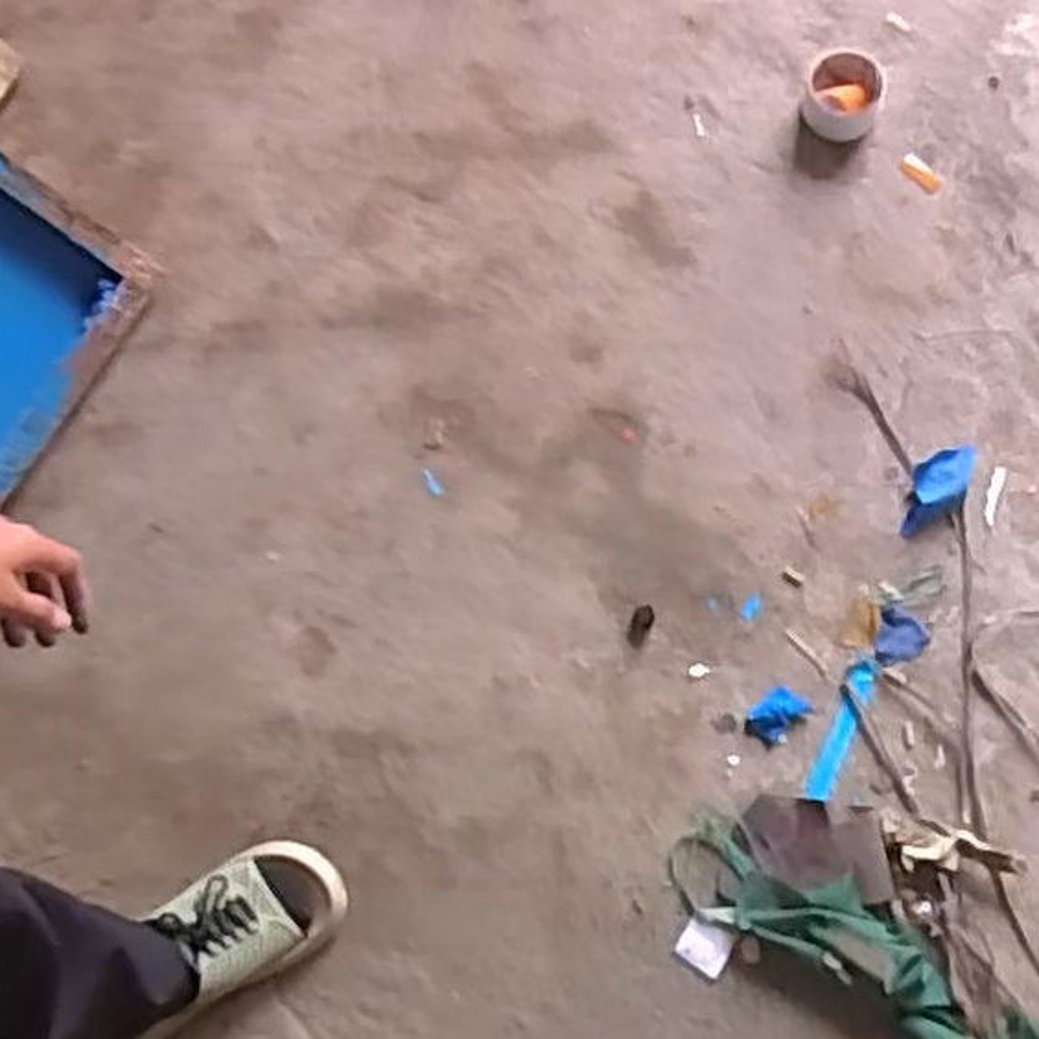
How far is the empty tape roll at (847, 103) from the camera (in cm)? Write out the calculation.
Endpoints: (842, 48), (842, 147)
Physical span ≈ 10.6 cm
Span in pixels = 147 − 48 = 99 px
Focal length ≈ 1230 px
Distance = focal length × physical span / span in pixels = 1230 × 10.6 / 99 = 131.7 cm
